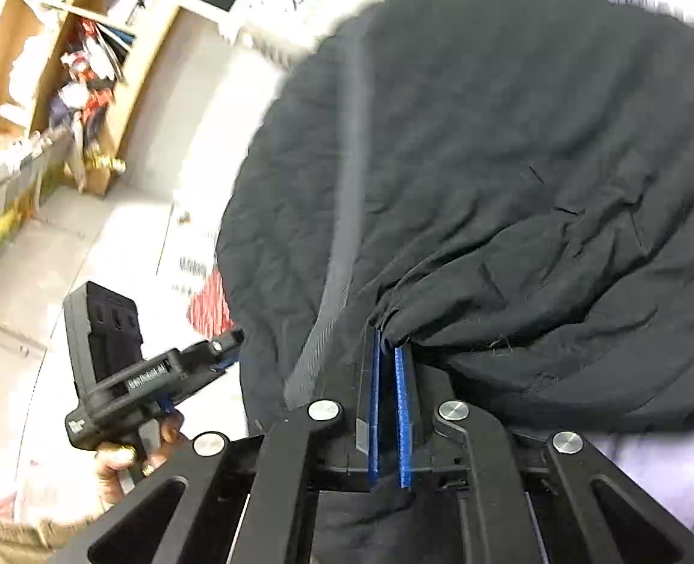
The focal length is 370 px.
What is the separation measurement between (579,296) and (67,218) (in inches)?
61.64

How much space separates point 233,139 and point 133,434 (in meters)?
1.621

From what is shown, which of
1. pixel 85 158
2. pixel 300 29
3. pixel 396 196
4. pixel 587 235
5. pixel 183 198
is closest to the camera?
pixel 587 235

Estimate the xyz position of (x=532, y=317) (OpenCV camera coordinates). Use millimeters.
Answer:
(65, 14, 119)

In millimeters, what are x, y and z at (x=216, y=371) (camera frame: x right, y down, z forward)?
(-76, 53, 202)

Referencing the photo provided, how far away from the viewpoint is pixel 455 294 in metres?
0.123

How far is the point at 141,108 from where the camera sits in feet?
4.347

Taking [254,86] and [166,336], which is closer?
[166,336]

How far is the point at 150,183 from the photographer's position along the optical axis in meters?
1.526

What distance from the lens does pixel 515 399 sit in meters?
0.114

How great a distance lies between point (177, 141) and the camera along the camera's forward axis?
4.846ft

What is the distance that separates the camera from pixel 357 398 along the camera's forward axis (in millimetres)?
88

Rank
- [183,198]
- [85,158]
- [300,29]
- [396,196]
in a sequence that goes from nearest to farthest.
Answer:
[396,196], [300,29], [85,158], [183,198]

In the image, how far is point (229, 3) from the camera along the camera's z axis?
3.140ft

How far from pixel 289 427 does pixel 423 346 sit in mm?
57

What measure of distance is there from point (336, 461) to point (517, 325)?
0.081 metres

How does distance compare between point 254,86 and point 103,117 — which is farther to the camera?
point 254,86

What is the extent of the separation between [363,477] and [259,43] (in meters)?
1.380

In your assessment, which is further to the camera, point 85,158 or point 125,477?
point 85,158

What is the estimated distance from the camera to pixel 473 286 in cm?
12.4

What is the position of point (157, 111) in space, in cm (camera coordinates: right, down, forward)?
(-86.4, -72.5, 136.4)

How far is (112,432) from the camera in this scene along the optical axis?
0.586ft

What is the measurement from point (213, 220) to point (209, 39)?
87.2cm
